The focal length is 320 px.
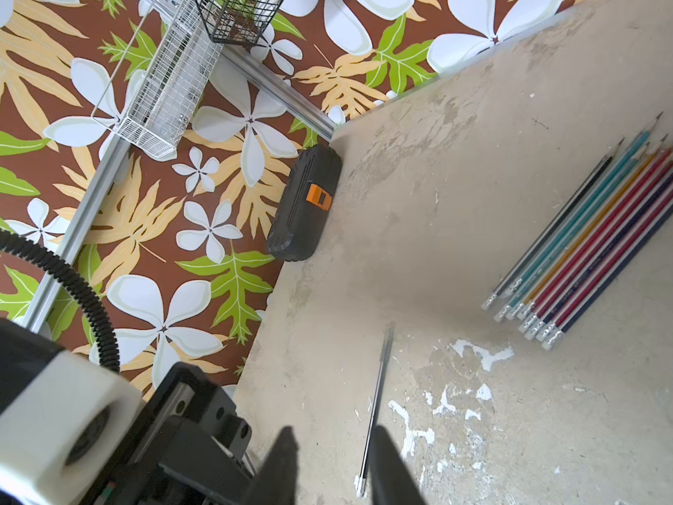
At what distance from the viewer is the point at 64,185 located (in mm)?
615

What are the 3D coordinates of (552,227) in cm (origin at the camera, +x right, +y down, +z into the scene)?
(20.8, -2.3, 31.7)

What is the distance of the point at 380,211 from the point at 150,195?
0.50m

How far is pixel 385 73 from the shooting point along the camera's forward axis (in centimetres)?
66.0

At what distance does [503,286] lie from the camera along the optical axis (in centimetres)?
33.3

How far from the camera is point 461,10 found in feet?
1.60

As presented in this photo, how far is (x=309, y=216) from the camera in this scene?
0.68 meters

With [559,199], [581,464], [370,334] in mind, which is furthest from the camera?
[370,334]

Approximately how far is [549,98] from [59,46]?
0.82 meters

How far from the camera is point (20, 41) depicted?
57.5cm

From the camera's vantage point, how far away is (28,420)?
3.36 inches

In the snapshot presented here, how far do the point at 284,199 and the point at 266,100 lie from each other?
261 mm

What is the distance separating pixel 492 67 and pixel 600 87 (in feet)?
0.57

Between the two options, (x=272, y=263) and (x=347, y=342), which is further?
(x=272, y=263)

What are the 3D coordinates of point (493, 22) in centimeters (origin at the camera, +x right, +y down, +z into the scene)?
(23.1, -31.5, 48.8)

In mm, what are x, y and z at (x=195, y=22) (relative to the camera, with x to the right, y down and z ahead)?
(-264, -399, 606)

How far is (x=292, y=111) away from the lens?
85.5 cm

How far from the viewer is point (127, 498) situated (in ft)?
0.44

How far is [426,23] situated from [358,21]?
12.1 centimetres

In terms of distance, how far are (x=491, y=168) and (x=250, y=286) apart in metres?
0.61

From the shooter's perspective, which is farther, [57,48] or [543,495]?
[57,48]

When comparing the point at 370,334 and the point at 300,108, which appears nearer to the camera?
the point at 370,334

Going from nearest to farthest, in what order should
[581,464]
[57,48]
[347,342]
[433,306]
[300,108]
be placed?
[581,464] < [433,306] < [347,342] < [57,48] < [300,108]
